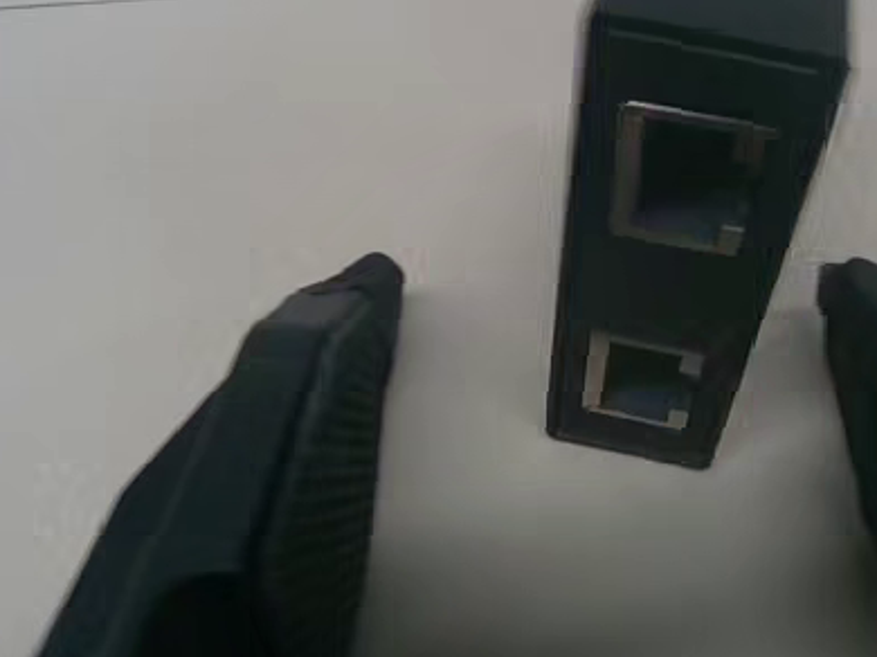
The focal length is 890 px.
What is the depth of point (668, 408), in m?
0.091
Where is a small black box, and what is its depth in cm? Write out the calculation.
Position in the image: (713, 43)
Endpoints: (579, 100), (819, 151)
Size in the image = sqrt((819 - 579)^2 + (151 - 100)^2) = 245 px
Actual size: about 2.0 cm
Distance = focal length * actual size / size in the image = 890 * 2.0 / 245 = 7.3 cm
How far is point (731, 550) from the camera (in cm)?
9.4
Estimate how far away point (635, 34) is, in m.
0.068
